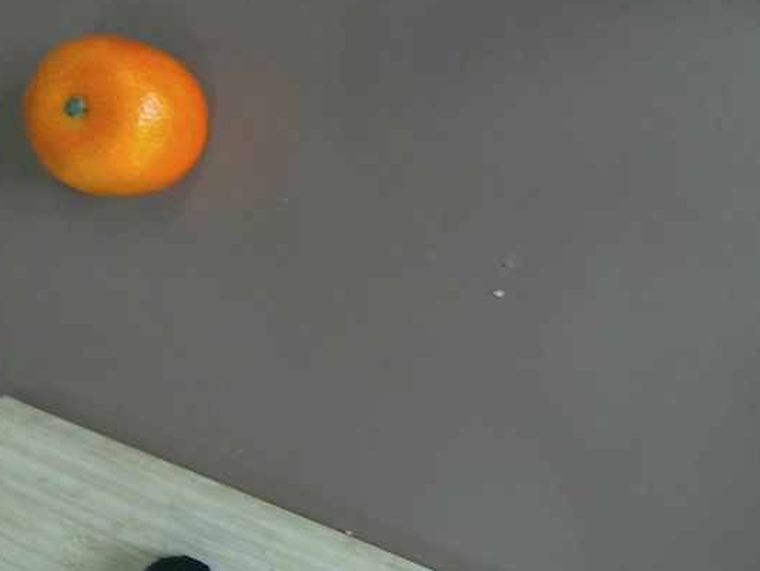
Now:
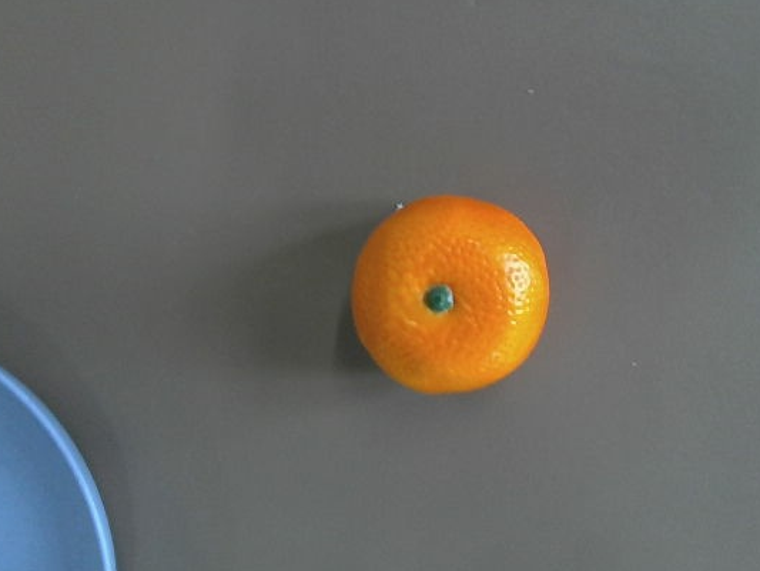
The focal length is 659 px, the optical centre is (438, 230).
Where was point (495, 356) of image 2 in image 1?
[114, 155]
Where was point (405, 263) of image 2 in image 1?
[50, 76]
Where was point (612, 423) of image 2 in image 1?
[261, 243]
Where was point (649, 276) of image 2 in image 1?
[299, 124]
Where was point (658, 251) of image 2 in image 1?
[307, 105]
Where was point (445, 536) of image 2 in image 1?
[128, 326]
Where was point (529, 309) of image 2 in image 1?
[150, 123]
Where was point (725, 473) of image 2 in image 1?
[345, 290]
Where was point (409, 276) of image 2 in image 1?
[52, 87]
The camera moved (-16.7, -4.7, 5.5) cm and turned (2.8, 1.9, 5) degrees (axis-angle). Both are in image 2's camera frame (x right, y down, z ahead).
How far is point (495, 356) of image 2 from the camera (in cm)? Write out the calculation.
Same point in image 1: (114, 155)
Lens distortion: small
Corrected for the turn = (114, 155) rotated by (-2.8, -1.9, -5) degrees = (84, 216)
Parallax in x = 84 - 495 = -411 px
Pixels from centre = 84 - 438 = -354 px
Depth = (focal length × move right - pixels from centre × move ahead) / parallax = (659 × (-16.7) - (-354) × 5.5) / (-411) = (-11005.3 - (-1947)) / (-411) = -9058.3 / (-411) = 22.0 cm
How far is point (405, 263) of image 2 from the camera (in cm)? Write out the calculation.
Same point in image 1: (50, 76)
Lens distortion: small
Corrected for the turn = (50, 76) rotated by (-2.8, -1.9, -5) degrees = (13, 142)
Parallax in x = 13 - 405 = -392 px
Pixels from centre = 13 - 438 = -425 px
Depth = (focal length × move right - pixels from centre × move ahead) / parallax = (659 × (-16.7) - (-425) × 5.5) / (-392) = (-11005.3 - (-2337.5)) / (-392) = -8667.8 / (-392) = 22.1 cm
